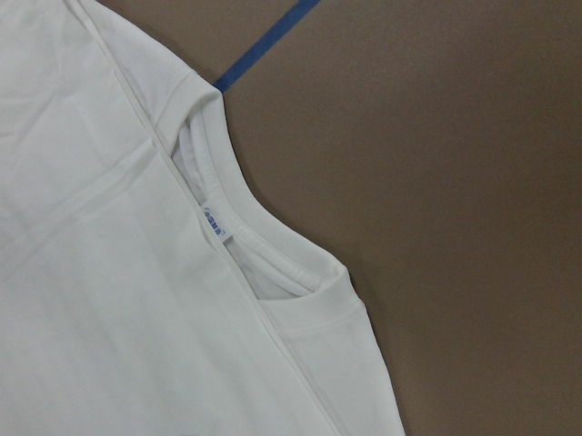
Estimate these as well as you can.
direct distance the surface at [65, 369]–the surface at [75, 141]: 18.9 cm
distance camera to the surface at [162, 389]: 31.7 cm
relative depth the surface at [75, 141] wrt the surface at [436, 423]: 8.0 cm
camera proximity the surface at [526, 139] vs the surface at [102, 204]: the surface at [526, 139]
measured depth of the surface at [65, 369]: 35.1 cm
depth reading for the surface at [105, 114]: 31.9 cm
